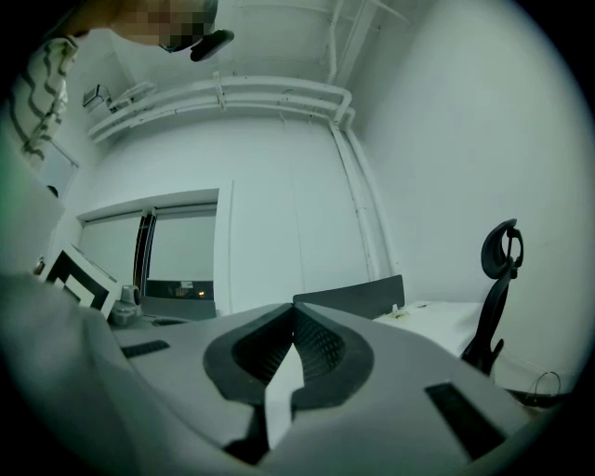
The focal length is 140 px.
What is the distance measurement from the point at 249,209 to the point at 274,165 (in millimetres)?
458

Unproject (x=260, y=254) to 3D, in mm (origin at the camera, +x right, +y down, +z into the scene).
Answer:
(-223, 118, 884)

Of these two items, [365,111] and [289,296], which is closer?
[289,296]

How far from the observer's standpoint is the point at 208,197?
1.017 m

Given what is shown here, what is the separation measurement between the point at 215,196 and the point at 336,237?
0.994m

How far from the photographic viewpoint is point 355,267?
0.970 metres

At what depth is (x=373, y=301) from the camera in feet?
2.552

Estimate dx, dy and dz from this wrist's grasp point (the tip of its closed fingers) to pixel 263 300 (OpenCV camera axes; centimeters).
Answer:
(-18.8, 34.2, 69.7)

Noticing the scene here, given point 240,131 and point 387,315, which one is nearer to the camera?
point 387,315

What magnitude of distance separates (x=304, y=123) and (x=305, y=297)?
178.1 cm

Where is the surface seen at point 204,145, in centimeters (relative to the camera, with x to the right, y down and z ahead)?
(-86.6, -86.4, 107.8)

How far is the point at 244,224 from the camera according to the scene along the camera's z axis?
92.2 centimetres

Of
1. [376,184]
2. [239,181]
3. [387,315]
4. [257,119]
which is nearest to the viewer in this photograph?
[387,315]

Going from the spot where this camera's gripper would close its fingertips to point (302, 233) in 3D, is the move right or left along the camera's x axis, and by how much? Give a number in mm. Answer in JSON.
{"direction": "right", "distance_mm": 55}

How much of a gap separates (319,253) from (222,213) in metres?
0.721

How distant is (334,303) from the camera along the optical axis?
743 millimetres

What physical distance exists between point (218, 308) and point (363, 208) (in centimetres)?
122.7

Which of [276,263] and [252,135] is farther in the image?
[252,135]

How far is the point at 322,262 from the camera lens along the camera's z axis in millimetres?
938

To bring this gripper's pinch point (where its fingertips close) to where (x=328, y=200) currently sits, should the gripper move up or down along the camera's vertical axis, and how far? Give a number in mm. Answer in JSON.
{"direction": "up", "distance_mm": 338}

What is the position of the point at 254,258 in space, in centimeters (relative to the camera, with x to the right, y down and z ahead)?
(-26.2, 14.6, 86.9)

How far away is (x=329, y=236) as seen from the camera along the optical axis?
100.5cm

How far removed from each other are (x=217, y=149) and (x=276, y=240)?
3.386 ft

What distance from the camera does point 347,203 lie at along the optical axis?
112.5 centimetres

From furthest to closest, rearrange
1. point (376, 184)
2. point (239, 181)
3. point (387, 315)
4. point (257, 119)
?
point (257, 119) > point (376, 184) > point (239, 181) > point (387, 315)

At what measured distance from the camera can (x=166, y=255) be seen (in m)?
0.917

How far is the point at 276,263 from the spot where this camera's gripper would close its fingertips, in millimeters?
796
